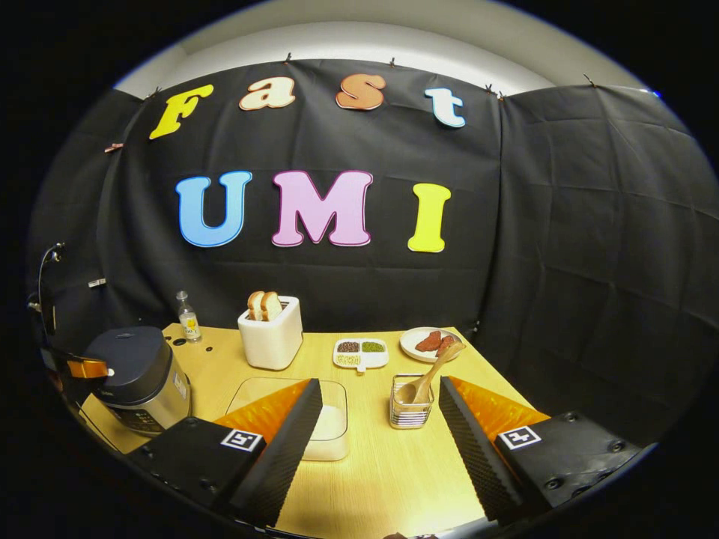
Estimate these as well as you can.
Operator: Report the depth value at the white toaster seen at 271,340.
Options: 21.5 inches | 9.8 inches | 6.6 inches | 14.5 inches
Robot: 21.5 inches
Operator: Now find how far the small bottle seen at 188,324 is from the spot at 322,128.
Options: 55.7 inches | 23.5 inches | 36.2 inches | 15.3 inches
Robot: 36.2 inches
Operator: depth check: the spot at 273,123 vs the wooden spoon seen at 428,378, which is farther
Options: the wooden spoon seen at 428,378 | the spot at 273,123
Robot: the spot at 273,123
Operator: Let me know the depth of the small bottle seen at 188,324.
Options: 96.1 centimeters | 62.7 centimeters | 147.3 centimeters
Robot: 62.7 centimeters
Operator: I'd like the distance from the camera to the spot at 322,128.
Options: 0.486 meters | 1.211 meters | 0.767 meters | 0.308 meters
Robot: 0.767 meters
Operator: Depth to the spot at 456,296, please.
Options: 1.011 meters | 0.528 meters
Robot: 1.011 meters
